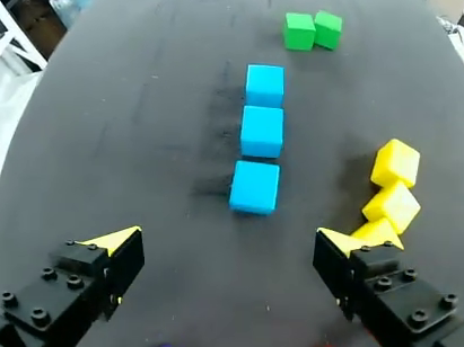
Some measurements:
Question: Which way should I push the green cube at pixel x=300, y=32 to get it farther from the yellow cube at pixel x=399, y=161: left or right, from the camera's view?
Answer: left

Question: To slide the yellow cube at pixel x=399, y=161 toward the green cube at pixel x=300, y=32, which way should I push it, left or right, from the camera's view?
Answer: left

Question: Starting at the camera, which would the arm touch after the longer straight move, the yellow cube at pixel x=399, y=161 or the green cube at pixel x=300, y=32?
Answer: the green cube

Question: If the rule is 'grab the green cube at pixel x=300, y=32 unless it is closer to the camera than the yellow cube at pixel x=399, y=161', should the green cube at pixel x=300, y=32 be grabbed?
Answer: yes

